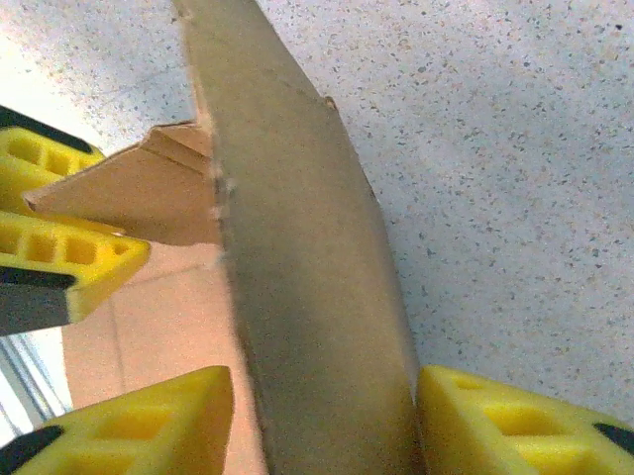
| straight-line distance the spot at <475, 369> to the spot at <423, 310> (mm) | 46 |
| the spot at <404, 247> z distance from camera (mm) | 248 |
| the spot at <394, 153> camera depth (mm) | 254 |
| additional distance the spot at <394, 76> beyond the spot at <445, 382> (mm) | 179 |
